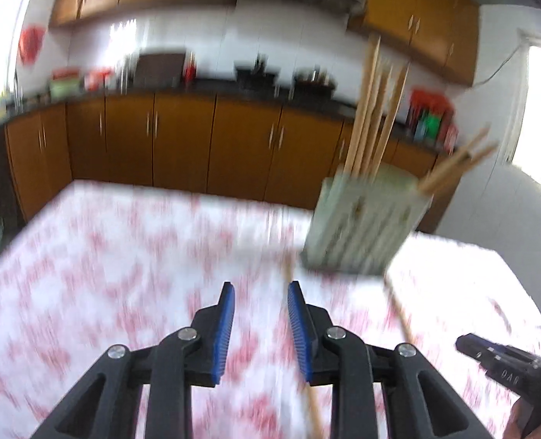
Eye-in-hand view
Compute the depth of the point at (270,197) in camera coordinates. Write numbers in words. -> one hundred fifty-nine centimetres
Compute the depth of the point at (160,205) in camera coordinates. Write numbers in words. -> thirty-eight centimetres
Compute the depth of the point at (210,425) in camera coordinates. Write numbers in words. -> thirteen centimetres
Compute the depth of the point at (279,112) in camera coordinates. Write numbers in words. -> one hundred twenty-nine centimetres
